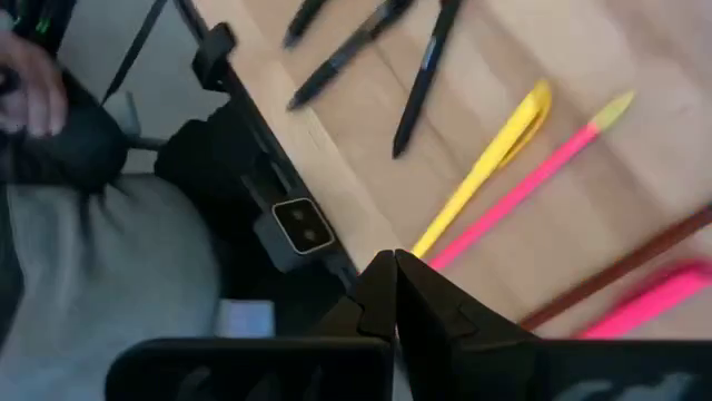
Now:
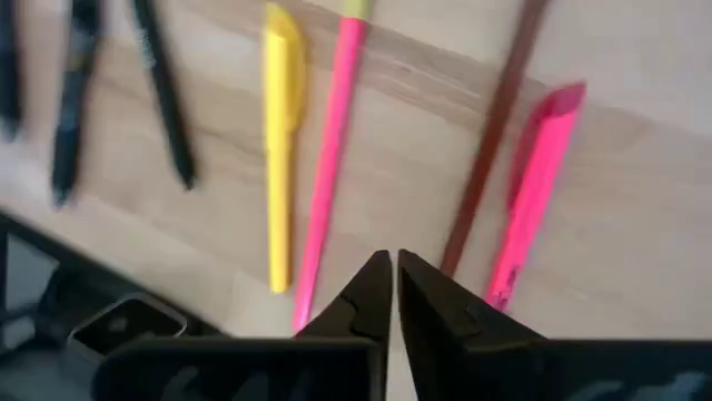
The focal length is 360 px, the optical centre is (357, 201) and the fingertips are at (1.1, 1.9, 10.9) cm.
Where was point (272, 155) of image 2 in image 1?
[472, 175]
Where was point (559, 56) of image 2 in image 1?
out of view
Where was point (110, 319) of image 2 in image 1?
[293, 208]
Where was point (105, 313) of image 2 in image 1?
[290, 202]
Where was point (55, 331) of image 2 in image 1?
[256, 197]
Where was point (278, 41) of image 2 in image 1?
[532, 111]
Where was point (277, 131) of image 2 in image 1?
[488, 164]
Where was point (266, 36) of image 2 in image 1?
[525, 101]
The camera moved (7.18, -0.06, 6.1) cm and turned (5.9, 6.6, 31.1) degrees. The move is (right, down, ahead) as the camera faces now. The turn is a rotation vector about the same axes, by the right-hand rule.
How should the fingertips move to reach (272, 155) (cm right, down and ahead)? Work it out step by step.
Same point in image 1: (472, 175)
Lens distortion: small
Corrected for the turn = (472, 175) rotated by (-5.9, -6.6, -31.1) degrees = (410, 168)
Shift in x = 410 - 272 = 138 px
Pixels from centre = 410 - 357 = 53 px
Depth = (focal length * move right - pixels from centre * move ahead) / shift = (360 * 7.18 - 53 * 6.1) / 138 = (2584.8 - 323.3) / 138 = 2261.5 / 138 = 16.4 cm
Right of the camera = (x - centre x) * depth / focal length = (272 - 357) * 16.4 / 360 = -3.9 cm
Down from the camera = (y - centre y) * depth / focal length = (155 - 201) * 16.4 / 360 = -2.1 cm
From the fingertips = (right, down, depth) - fingertips = (-3.9, -2.1, 16.4) - (1.1, 1.9, 10.9) = (-5.0, -4.0, 5.5) cm
Between the fingers? no
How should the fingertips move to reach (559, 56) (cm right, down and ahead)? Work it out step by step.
Same point in image 1: out of view, so can't triangulate
Depth by eye: about 13.0 cm
Right of the camera = (x - centre x) * depth / focal length = (559 - 357) * 13.0 / 360 = 7.3 cm
Down from the camera = (y - centre y) * depth / focal length = (56 - 201) * 13.0 / 360 = -5.2 cm
From the fingertips = (right, down, depth) - fingertips = (7.3, -5.2, 13.0) - (1.1, 1.9, 10.9) = (6.2, -7.1, 2.1) cm
Between the fingers? no
